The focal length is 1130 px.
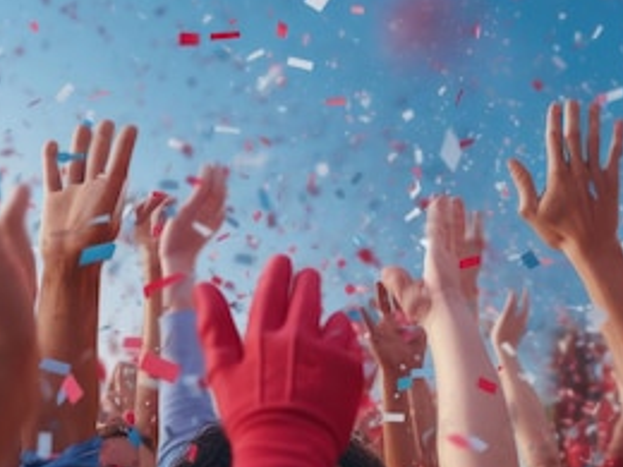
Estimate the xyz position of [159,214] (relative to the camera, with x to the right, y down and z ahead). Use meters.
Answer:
(-0.94, -0.12, 7.00)

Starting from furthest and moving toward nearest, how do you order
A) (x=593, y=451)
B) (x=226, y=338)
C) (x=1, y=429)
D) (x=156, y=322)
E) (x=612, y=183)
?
(x=593, y=451) > (x=156, y=322) > (x=612, y=183) > (x=226, y=338) > (x=1, y=429)

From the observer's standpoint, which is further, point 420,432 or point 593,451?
point 593,451

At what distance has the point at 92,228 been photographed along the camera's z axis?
13.2ft

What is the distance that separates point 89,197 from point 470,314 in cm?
166

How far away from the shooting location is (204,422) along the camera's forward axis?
4.78 metres

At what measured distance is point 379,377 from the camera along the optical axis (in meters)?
6.43

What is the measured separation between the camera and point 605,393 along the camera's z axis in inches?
411

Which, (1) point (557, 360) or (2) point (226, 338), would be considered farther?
(1) point (557, 360)

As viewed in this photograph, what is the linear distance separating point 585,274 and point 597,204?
0.84 ft

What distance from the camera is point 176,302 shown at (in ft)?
16.6

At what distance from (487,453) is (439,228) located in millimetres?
1707

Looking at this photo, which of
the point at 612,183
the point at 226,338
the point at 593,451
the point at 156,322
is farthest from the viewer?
the point at 593,451

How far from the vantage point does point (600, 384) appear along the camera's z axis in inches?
416

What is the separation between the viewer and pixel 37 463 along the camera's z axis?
3585 millimetres

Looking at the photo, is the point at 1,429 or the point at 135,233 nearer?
the point at 1,429

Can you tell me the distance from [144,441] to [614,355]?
3.67m

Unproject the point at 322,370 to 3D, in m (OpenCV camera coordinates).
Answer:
(0.02, 0.28, 2.30)

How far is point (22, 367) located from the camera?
6.91 ft

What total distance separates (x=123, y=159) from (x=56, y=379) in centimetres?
90

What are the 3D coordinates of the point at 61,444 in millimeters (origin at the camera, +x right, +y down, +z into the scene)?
(-807, 679, 3633)

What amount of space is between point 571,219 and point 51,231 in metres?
1.84

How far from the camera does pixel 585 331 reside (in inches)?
429
